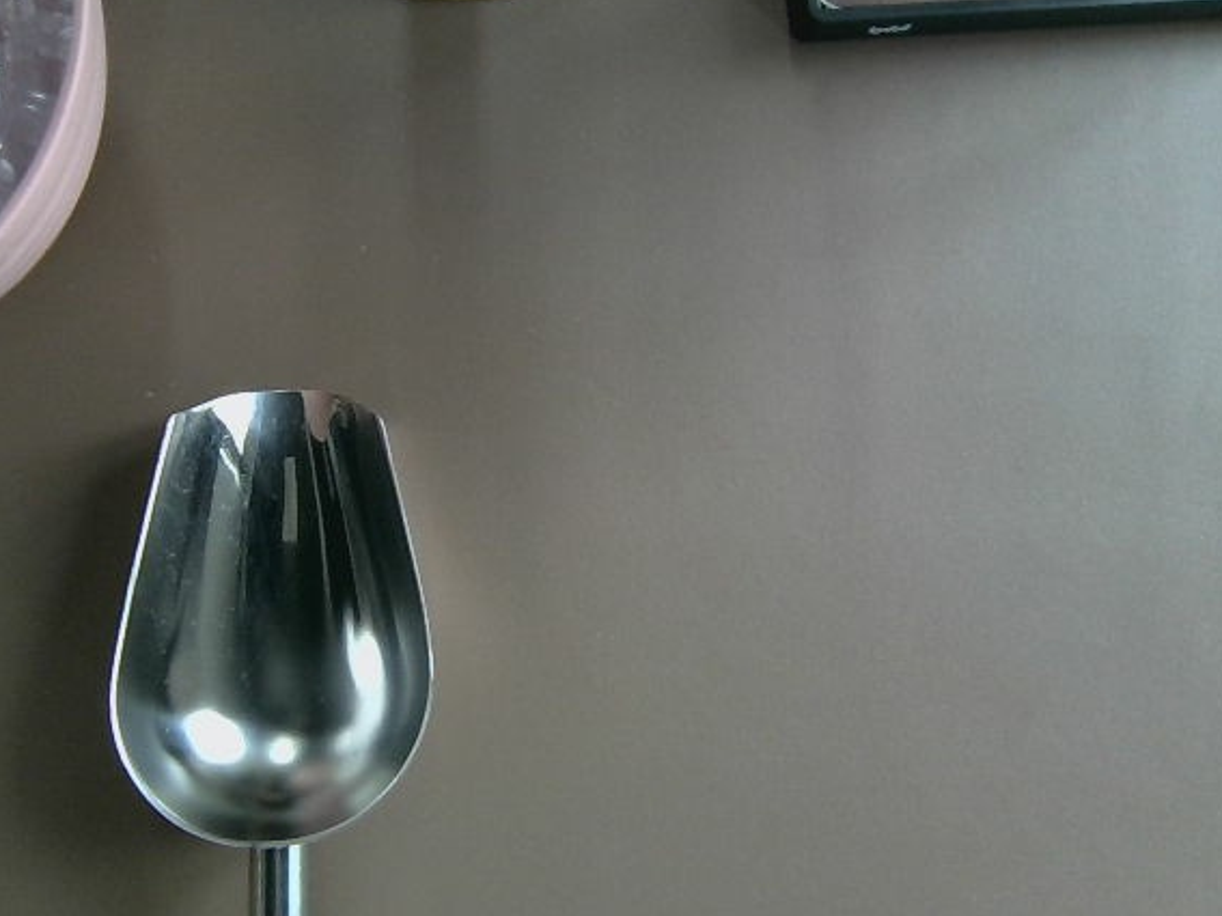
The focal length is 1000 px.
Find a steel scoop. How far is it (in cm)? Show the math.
Pixel: (270, 632)
Opposite edges: (110, 674), (422, 730)
Apparent span = √((422 - 110)² + (730 - 674)²) = 317 px
Actual span ≈ 9.8 cm
Distance = focal length · actual span / apparent span = 1000 · 9.8 / 317 = 30.9 cm
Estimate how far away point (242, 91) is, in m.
0.35
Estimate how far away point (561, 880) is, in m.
0.36
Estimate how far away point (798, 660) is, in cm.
36.8
